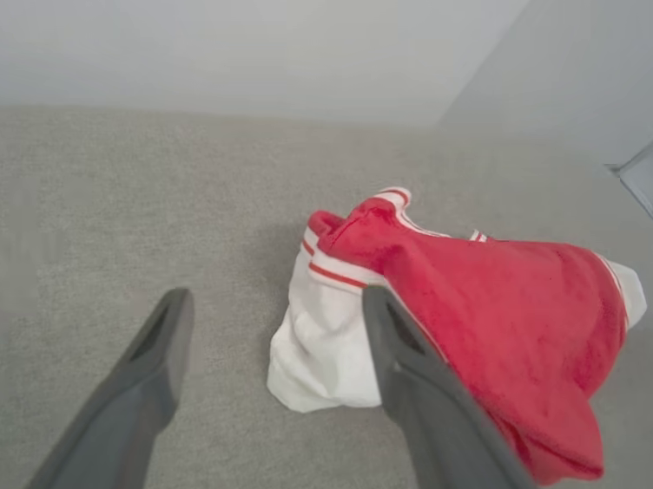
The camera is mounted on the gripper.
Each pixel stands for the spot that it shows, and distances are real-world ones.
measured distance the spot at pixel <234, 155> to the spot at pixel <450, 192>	9.0 in
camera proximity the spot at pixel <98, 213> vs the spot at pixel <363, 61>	The spot at pixel <98, 213>
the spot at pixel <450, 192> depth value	18.0 in
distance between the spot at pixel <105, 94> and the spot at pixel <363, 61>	14.3 in
